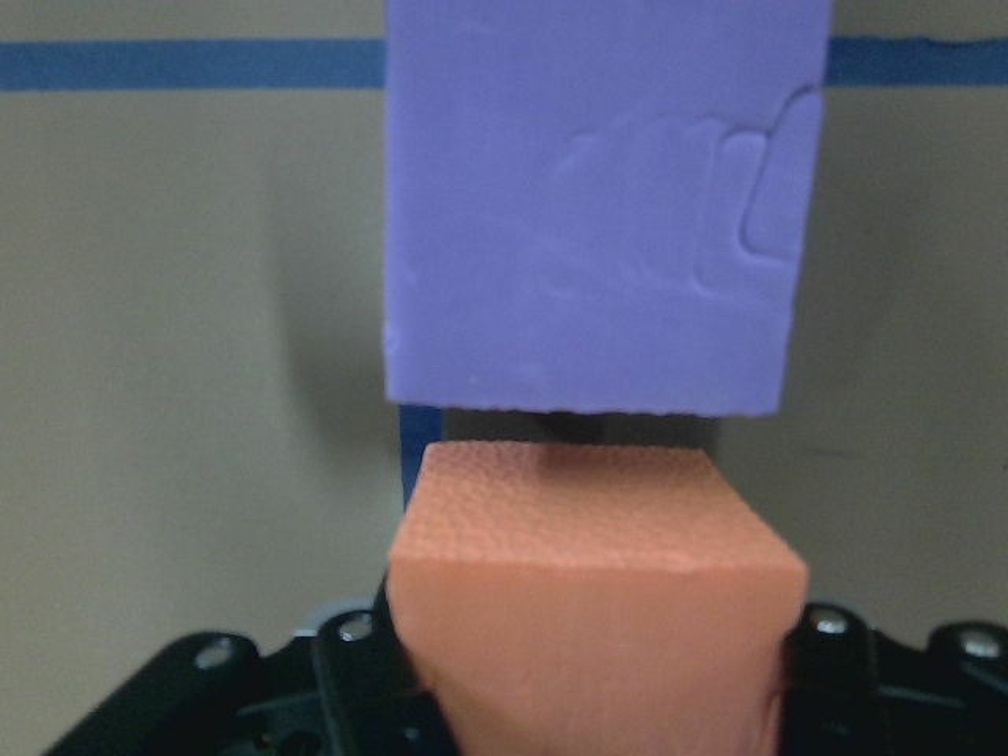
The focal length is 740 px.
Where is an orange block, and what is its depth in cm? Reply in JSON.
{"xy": [589, 553], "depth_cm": 10.8}
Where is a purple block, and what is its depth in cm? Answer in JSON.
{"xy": [607, 207], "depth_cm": 10.2}
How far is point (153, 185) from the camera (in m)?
0.16
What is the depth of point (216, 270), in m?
0.17
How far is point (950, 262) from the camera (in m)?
0.16
